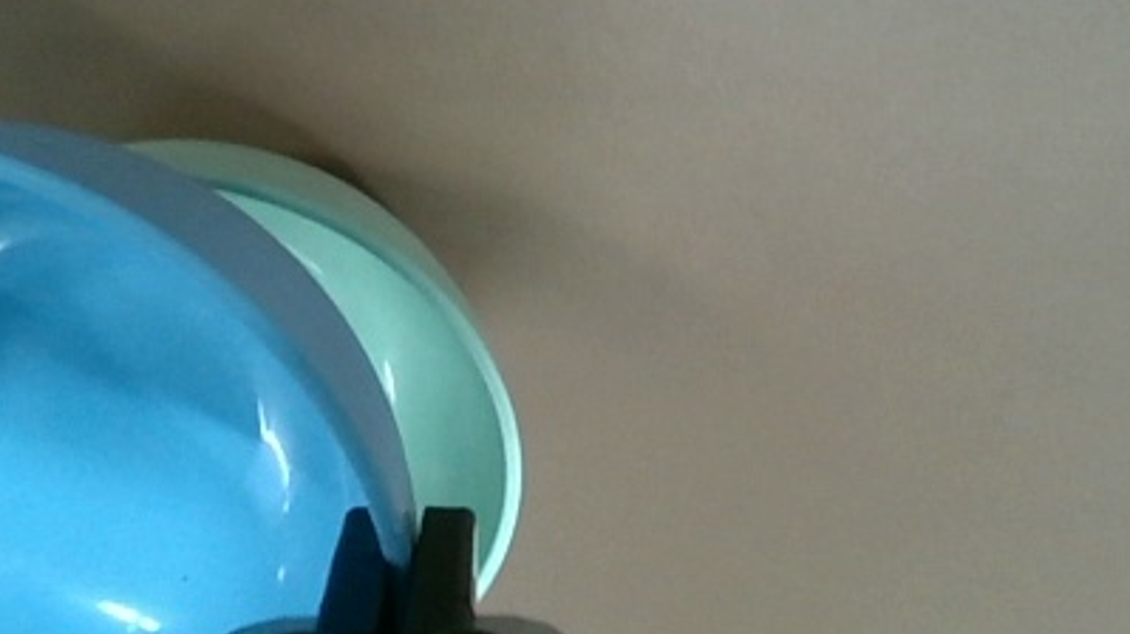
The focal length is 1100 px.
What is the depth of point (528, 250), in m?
0.26
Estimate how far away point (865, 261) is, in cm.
26.0
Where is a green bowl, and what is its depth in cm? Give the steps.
Location: (278, 188)
Edge pixels: (242, 148), (519, 506)
Size in the image = √((519 - 242)² + (506 - 148)²) = 453 px
Real size ≈ 9.0 cm
Depth = focal length · real size / size in the image = 1100 · 9.0 / 453 = 21.9 cm
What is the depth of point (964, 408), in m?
0.28
